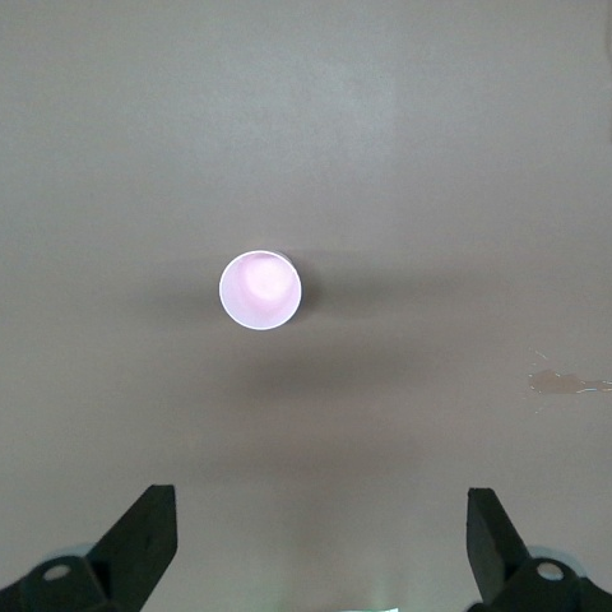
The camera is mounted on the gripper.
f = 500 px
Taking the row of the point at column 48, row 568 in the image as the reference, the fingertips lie above it.
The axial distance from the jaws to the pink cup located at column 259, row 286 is 38.1 cm.
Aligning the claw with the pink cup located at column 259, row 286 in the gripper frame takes 9.5 cm to the left and 5.7 cm up.
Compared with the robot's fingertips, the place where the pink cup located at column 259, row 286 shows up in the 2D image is higher.
